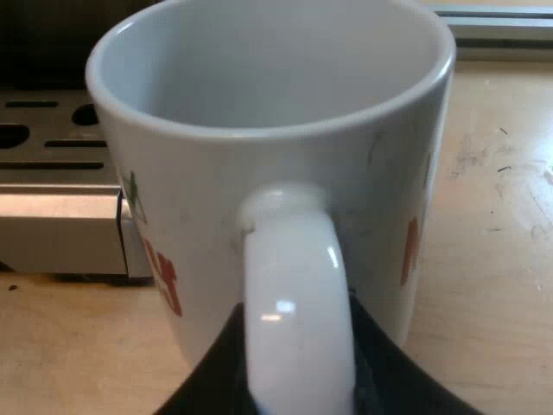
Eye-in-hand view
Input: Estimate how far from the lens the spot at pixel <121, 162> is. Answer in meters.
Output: ~0.113 m
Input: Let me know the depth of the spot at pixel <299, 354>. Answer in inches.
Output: ~3.0 in
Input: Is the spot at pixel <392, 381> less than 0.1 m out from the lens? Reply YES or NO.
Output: YES
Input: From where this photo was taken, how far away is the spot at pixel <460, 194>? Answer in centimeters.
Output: ~31.9 cm
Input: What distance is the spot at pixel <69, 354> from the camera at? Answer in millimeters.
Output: ~257 mm
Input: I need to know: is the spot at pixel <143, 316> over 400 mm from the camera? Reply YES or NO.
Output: NO
